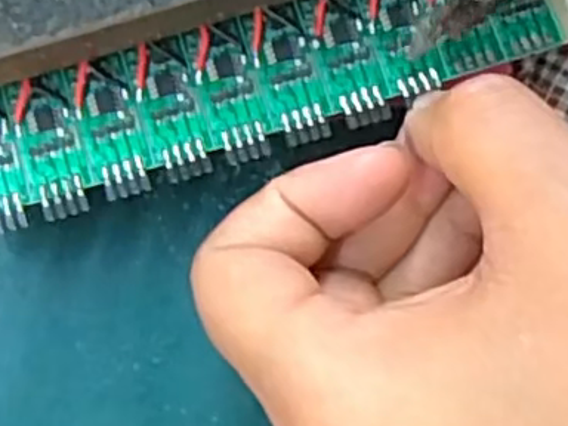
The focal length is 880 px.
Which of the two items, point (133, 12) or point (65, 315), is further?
point (65, 315)

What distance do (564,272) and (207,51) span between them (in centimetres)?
9.1

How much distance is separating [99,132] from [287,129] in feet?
0.133

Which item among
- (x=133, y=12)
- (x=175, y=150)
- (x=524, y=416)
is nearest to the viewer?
(x=524, y=416)

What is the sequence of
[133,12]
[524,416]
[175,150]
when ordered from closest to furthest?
[524,416]
[133,12]
[175,150]

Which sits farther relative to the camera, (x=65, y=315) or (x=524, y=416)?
(x=65, y=315)

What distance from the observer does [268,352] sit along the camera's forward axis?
15.1cm

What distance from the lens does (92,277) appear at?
0.678 ft

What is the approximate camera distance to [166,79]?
0.188 meters

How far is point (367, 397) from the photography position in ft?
0.457

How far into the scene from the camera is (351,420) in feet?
0.460

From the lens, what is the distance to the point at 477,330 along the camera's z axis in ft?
0.458

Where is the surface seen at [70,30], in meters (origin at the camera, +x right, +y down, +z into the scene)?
(-0.041, -0.035, 0.164)

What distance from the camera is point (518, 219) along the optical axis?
0.145 metres

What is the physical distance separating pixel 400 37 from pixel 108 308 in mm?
91

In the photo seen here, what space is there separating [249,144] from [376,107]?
0.029m

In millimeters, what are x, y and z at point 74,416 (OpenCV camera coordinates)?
(-48, 47, 202)

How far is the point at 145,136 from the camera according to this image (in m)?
0.187

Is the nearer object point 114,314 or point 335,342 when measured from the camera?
point 335,342

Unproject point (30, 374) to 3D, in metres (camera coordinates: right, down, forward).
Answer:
(-0.059, 0.038, 0.203)

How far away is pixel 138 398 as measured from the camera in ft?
0.669

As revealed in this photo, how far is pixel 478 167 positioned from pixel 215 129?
2.35 inches
